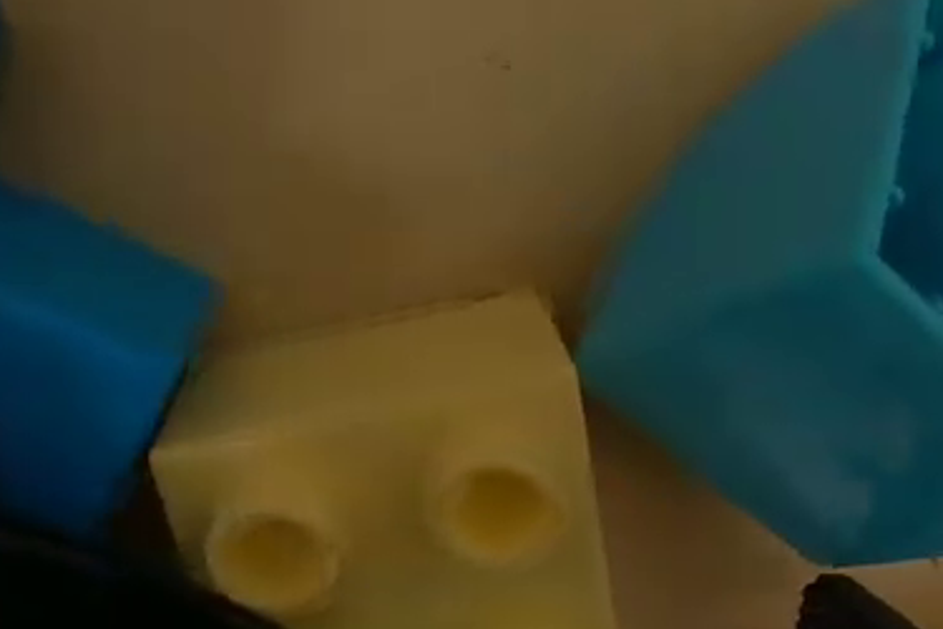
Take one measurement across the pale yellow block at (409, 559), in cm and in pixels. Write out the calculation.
Real size ≈ 2.7 cm
Endpoints: (233, 594), (596, 522)
Size in pixels = √((596 - 233)² + (594 - 522)²) = 370 px
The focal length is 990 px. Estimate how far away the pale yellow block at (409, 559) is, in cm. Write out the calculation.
Depth = focal length · real size / size in pixels = 990 · 2.7 / 370 = 7.2 cm
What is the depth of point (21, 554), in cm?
6.4
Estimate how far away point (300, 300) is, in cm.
8.7
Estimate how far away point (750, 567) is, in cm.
10.1
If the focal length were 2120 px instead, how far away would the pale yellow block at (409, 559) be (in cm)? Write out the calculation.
Depth = focal length · real size / size in pixels = 2120 · 2.7 / 370 = 15.5 cm
